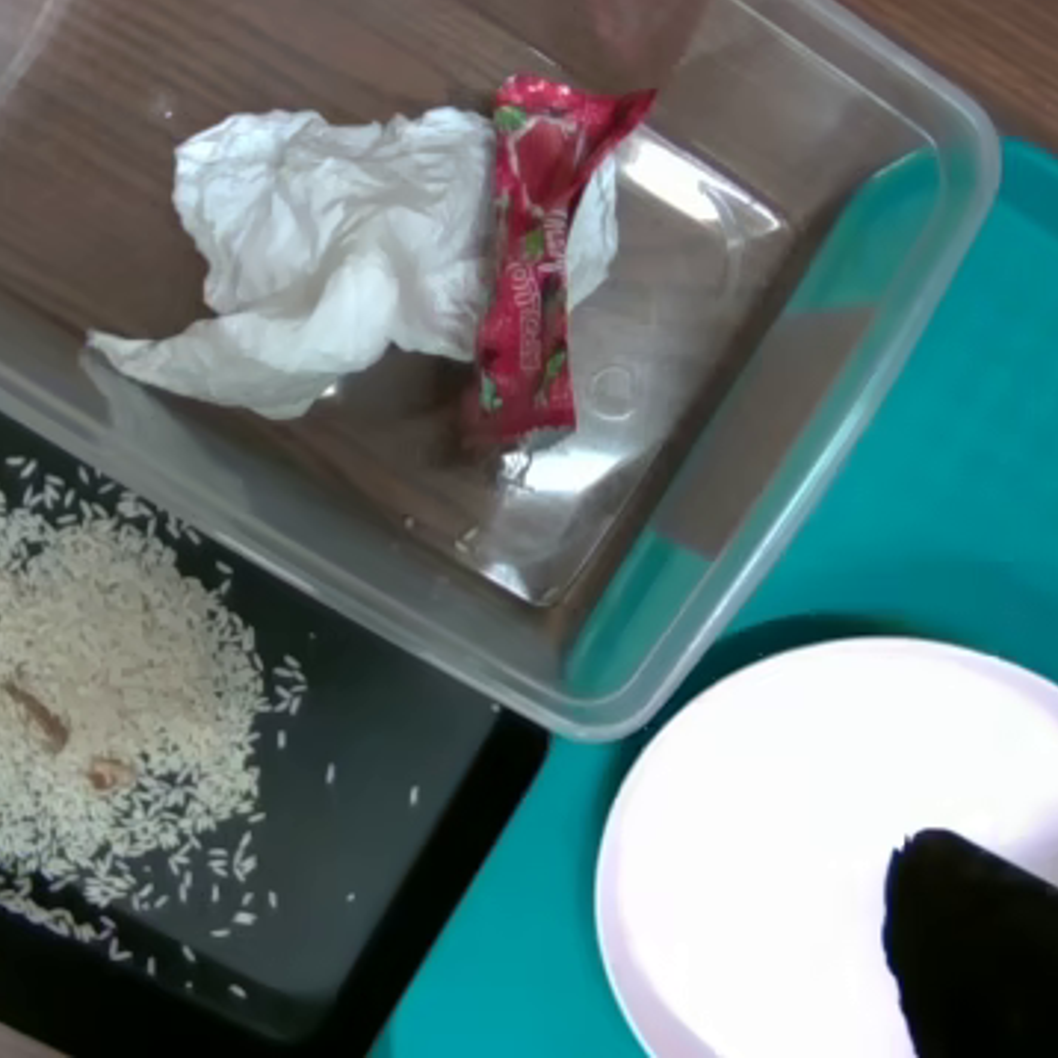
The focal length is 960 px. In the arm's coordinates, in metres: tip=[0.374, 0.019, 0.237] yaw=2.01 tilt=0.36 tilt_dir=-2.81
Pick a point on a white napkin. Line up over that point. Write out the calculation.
White napkin: pixel (335, 214)
Where the gripper would land: (408, 598)
Gap right in the picture ≈ -0.022 m
Gap up in the picture ≈ 0.106 m
Picture right, in the arm's axes = (cos(yaw), sin(yaw)) = (cos(2.01), sin(2.01)) = (-0.425, 0.905)
Picture up, in the arm's axes = (-sin(yaw), cos(yaw)) = (-0.905, -0.425)
Move = gap right × picture right + gap up × picture up = -0.022 × (-0.425, 0.905) + 0.106 × (-0.905, -0.425) = (-0.087, -0.065) m
Target = tip + move = (0.374, 0.019) + (-0.087, -0.065) = (0.287, -0.046) m
Length of the move = √((-0.087)² + (-0.065)²) = 0.109 m
Lined up already (within 0.02 m)? 0.109 ≥ 0.02, so no
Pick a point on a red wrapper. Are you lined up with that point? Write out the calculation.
Red wrapper: pixel (565, 125)
Where the gripper would land: (408, 598)
Gap right in the picture ≈ 0.049 m
Gap up in the picture ≈ 0.139 m
Picture right, in the arm's axes = (cos(yaw), sin(yaw)) = (cos(2.01), sin(2.01)) = (-0.425, 0.905)
Picture up, in the arm's axes = (-sin(yaw), cos(yaw)) = (-0.905, -0.425)
Move = gap right × picture right + gap up × picture up = 0.049 × (-0.425, 0.905) + 0.139 × (-0.905, -0.425) = (-0.147, -0.015) m
Target = tip + move = (0.374, 0.019) + (-0.147, -0.015) = (0.227, 0.004) m
Length of the move = √((-0.147)² + (-0.015)²) = 0.148 m
Lined up (within 0.02 m)? 0.148 ≥ 0.02, so no
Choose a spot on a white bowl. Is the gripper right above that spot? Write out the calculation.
White bowl: pixel (876, 737)
Where the gripper would land: (408, 598)
Gap right in the picture ≈ 0.168 m
Gap up in the picture ≈ -0.063 m
Picture right, in the arm's axes = (cos(yaw), sin(yaw)) = (cos(2.01), sin(2.01)) = (-0.425, 0.905)
Picture up, in the arm's axes = (-sin(yaw), cos(yaw)) = (-0.905, -0.425)
Move = gap right × picture right + gap up × picture up = 0.168 × (-0.425, 0.905) + (-0.063) × (-0.905, -0.425) = (-0.014, 0.179) m
Target = tip + move = (0.374, 0.019) + (-0.014, 0.179) = (0.360, 0.198) m
Length of the move = √((-0.014)² + 0.179²) = 0.180 m
Lined up (within 0.02 m)? 0.180 ≥ 0.02, so no
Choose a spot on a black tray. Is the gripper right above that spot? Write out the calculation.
Black tray: pixel (323, 964)
Where the gripper would land: (408, 598)
Gap right in the picture ≈ -0.029 m
Gap up in the picture ≈ -0.153 m
Picture right, in the arm's axes = (cos(yaw), sin(yaw)) = (cos(2.01), sin(2.01)) = (-0.425, 0.905)
Picture up, in the arm's axes = (-sin(yaw), cos(yaw)) = (-0.905, -0.425)
Move = gap right × picture right + gap up × picture up = -0.029 × (-0.425, 0.905) + (-0.153) × (-0.905, -0.425) = (0.151, 0.039) m
Target = tip + move = (0.374, 0.019) + (0.151, 0.039) = (0.525, 0.058) m
Length of the move = √(0.151² + 0.039²) = 0.156 m
Lined up (within 0.02 m)? 0.156 ≥ 0.02, so no
